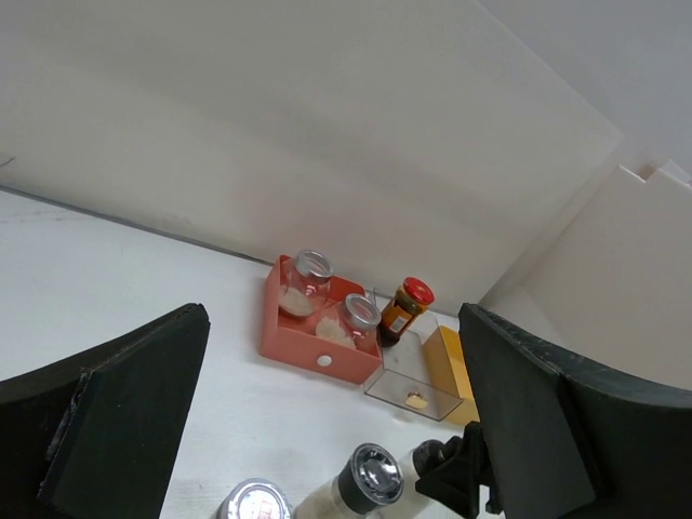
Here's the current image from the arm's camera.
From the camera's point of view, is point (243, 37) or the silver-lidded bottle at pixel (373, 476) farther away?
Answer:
Point (243, 37), it's more distant.
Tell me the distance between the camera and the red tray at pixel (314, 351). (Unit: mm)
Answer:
I'd say 637mm.
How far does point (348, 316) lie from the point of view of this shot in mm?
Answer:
Roughly 661mm from the viewpoint.
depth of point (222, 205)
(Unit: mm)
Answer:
Roughly 738mm from the viewpoint.
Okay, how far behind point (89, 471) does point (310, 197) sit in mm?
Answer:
Point (310, 197) is farther by 693mm.
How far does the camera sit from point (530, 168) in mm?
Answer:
Close to 873mm.
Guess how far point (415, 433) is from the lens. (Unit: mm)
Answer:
Roughly 683mm.
